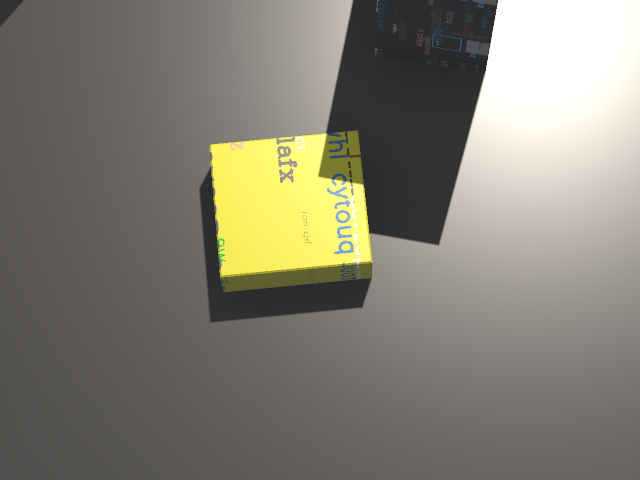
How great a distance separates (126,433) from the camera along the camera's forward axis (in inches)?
37.04

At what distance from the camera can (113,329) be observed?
95.7cm

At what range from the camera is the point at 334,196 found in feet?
3.11

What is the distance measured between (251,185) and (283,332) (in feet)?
0.25

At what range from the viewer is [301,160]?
37.59 inches

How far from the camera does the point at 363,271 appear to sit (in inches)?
37.42

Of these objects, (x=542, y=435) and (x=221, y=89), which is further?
(x=221, y=89)

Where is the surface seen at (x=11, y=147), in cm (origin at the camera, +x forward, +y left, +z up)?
(98.9, 16.2, 4.9)

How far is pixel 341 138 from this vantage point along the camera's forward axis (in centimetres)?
95.8

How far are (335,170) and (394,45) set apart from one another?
3.14 inches

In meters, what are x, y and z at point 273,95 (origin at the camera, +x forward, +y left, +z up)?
(0.995, 0.025, 0.076)

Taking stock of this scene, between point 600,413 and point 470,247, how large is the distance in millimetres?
107

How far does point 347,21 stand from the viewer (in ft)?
3.31

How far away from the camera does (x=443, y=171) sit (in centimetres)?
98.1

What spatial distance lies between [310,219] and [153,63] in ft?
0.43

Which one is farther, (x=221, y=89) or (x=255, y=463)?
(x=221, y=89)

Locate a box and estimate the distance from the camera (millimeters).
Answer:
[290,211], 946 millimeters
